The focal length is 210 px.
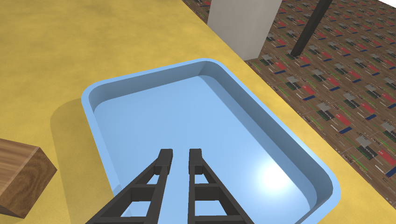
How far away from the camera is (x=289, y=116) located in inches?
11.15

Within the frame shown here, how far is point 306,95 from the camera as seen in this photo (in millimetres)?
1380

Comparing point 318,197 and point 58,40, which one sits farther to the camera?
point 58,40

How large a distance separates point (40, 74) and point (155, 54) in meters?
0.155

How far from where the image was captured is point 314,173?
0.211 meters

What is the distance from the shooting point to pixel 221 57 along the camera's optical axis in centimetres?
35.4

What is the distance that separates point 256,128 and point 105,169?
173mm

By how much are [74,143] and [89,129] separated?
0.020 meters

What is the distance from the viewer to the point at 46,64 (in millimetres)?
279

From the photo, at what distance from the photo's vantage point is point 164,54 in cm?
33.6

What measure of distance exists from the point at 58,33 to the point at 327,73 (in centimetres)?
177.0

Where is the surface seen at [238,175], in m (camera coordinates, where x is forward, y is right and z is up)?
(0.210, 0.041, -0.065)

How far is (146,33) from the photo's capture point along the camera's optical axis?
0.370 meters

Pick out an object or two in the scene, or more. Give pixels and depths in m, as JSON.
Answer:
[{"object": "tray", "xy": [224, 136], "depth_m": 0.239}, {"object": "block", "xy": [22, 177], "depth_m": 0.149}]

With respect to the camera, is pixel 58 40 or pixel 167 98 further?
pixel 58 40

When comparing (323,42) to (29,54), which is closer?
(29,54)

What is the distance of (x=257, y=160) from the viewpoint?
0.740ft

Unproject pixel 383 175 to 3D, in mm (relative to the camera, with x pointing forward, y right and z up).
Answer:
(1036, 929, -319)
